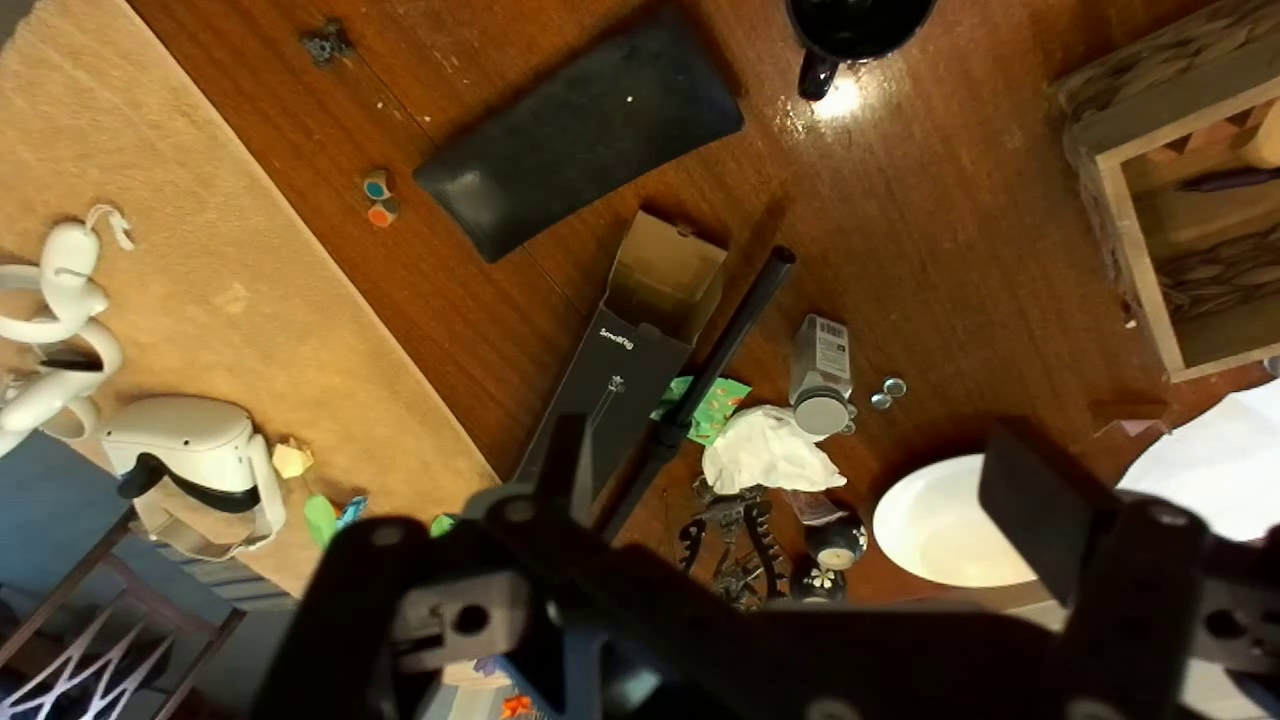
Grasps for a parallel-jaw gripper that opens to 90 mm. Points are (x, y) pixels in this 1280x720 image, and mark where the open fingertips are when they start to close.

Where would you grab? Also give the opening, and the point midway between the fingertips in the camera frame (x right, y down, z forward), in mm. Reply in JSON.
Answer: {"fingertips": [[780, 391], [862, 390]], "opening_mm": 67, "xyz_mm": [147, 23, 615]}

